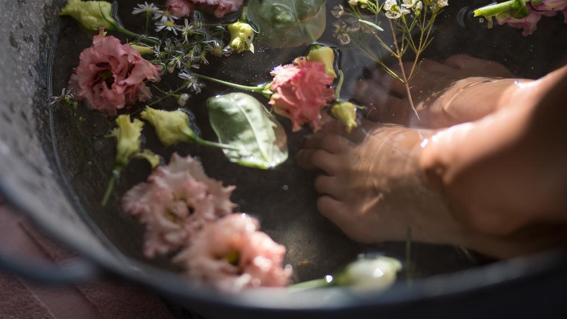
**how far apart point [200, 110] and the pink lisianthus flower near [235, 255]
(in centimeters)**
13.1

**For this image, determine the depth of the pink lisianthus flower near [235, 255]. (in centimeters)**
62.6

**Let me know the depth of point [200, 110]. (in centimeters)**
71.5

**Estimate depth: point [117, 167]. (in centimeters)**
69.4

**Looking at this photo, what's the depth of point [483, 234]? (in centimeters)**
65.1

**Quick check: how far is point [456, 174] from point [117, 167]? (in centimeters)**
23.5

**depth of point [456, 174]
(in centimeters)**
65.5

